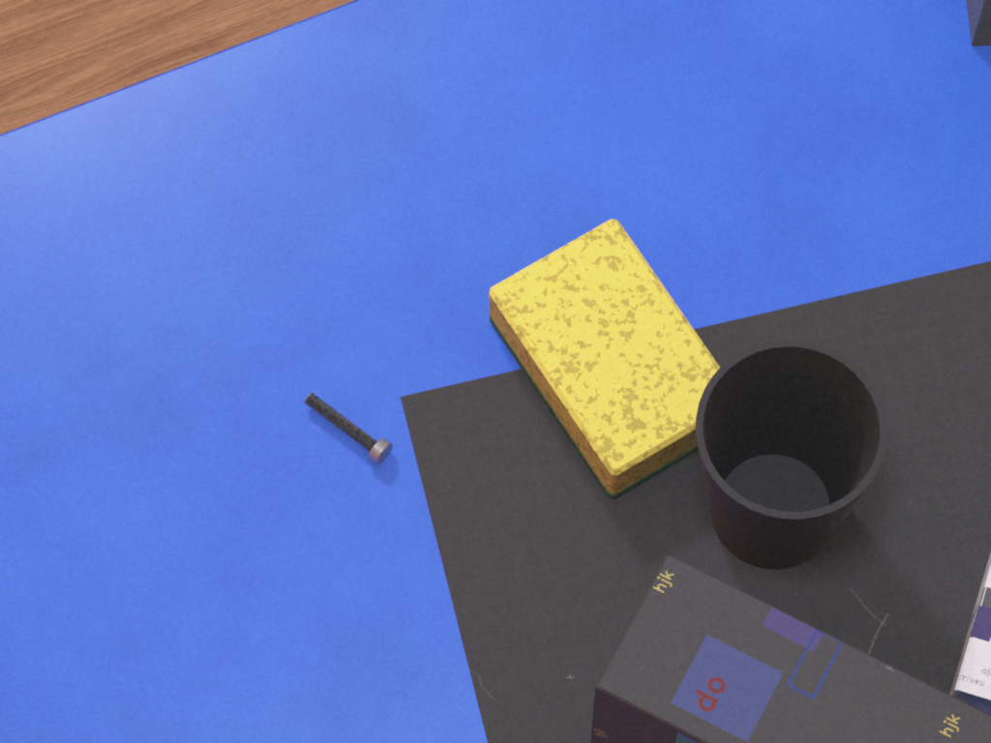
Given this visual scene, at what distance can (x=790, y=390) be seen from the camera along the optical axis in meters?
1.374

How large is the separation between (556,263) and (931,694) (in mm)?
310

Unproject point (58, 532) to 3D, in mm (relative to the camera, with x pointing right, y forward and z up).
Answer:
(-185, 1418, -68)

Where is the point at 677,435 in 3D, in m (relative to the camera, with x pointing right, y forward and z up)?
(0.076, 1.398, -0.027)

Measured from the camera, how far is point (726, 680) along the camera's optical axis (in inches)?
47.12

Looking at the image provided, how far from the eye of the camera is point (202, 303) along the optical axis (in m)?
1.457

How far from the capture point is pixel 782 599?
140.5cm

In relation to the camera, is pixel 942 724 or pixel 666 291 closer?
pixel 942 724

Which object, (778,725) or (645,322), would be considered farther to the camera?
(645,322)

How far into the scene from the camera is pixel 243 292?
4.786ft

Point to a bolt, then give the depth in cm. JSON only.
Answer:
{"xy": [351, 430], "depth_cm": 142.6}

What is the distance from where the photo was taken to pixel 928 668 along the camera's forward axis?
1.394m

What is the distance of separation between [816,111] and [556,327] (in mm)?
170

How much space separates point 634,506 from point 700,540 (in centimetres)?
3.2

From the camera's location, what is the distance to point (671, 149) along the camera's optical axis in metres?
1.484

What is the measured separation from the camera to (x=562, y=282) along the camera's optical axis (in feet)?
4.667

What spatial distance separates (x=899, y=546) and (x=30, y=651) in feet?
1.208
